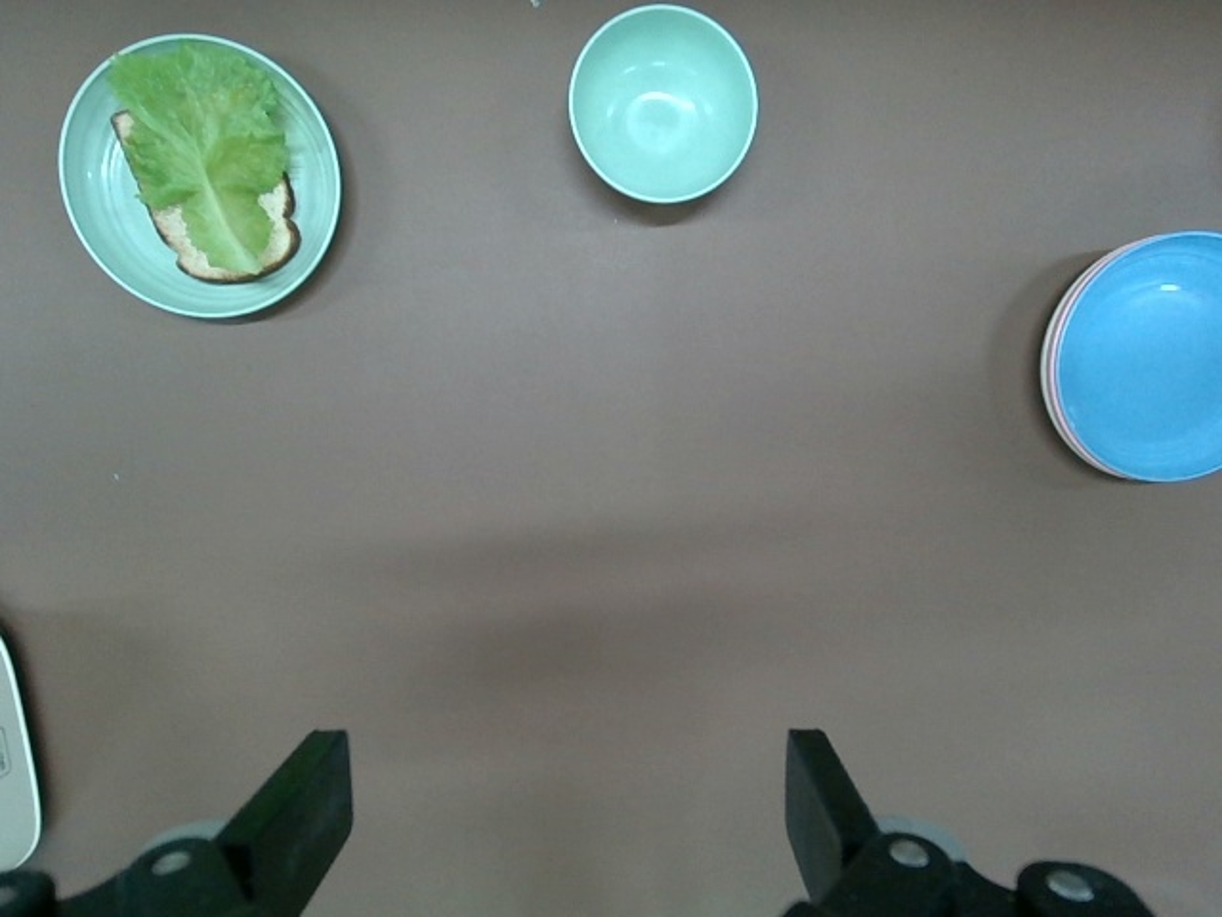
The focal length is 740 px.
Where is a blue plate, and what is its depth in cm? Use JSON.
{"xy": [1146, 358], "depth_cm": 60.8}
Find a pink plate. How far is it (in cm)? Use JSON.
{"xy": [1049, 365], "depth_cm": 59.2}
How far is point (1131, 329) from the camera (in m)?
0.604
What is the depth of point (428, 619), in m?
0.613
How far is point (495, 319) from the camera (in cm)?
58.5
